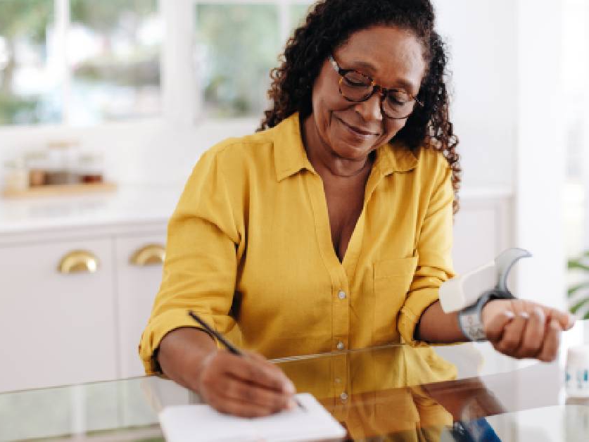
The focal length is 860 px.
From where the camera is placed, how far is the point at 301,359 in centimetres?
147

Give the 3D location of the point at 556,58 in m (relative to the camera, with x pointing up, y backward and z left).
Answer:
(0.59, -3.14, -0.96)

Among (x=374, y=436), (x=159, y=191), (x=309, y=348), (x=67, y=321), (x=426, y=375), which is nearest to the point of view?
(x=374, y=436)

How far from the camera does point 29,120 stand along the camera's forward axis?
3436mm

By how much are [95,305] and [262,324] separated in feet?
4.10

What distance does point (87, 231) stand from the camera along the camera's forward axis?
276 centimetres

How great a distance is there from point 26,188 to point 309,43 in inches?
73.6

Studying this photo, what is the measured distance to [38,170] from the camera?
3.31 meters

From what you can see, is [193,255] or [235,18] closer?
[193,255]

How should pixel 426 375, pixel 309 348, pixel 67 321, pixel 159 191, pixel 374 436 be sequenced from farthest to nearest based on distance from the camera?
pixel 159 191
pixel 67 321
pixel 309 348
pixel 426 375
pixel 374 436

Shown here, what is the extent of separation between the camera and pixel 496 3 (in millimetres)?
3134

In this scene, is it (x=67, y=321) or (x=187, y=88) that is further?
(x=187, y=88)

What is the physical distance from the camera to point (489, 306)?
1.45 m

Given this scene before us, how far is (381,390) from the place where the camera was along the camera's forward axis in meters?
1.35

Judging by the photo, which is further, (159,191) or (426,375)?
(159,191)

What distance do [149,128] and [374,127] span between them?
6.77ft

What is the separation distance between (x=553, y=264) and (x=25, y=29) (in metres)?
2.26

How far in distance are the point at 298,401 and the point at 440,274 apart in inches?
27.0

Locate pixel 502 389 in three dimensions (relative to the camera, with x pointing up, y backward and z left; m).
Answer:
(-0.27, -1.38, -0.33)

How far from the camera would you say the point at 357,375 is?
1408 millimetres

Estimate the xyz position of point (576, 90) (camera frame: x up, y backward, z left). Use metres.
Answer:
(0.69, -4.55, -1.49)

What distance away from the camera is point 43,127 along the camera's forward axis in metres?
3.44

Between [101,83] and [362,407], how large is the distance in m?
2.57
